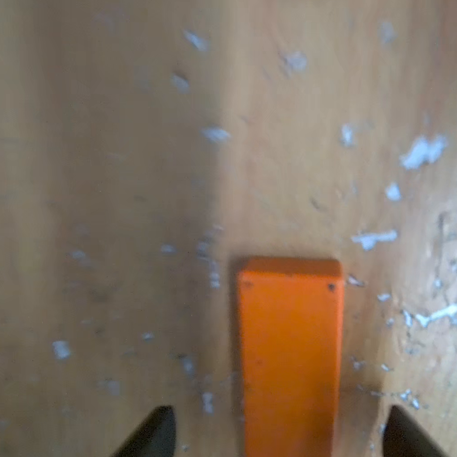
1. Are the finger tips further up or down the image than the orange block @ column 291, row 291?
down
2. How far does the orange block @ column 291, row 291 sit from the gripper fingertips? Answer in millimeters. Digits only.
42
